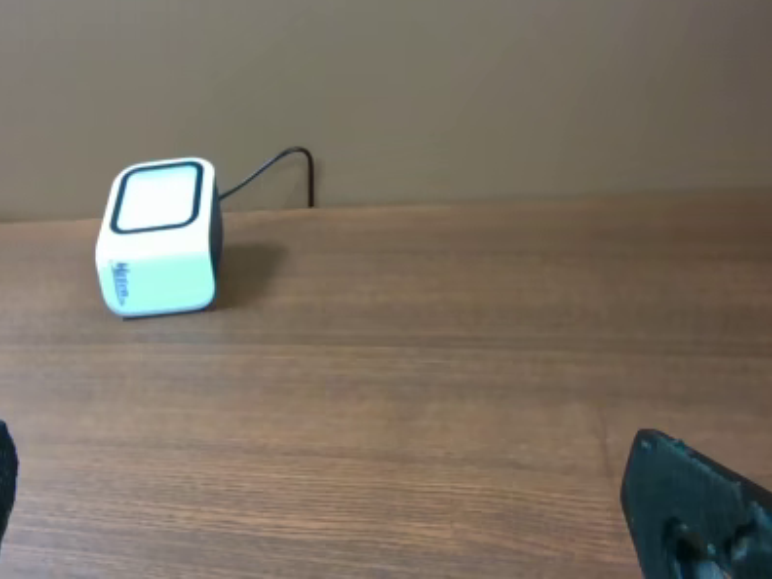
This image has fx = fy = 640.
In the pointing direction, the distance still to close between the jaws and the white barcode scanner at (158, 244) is 36 cm.
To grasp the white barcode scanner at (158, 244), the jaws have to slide left.
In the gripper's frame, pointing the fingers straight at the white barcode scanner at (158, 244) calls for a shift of 12 cm to the left and 14 cm down.
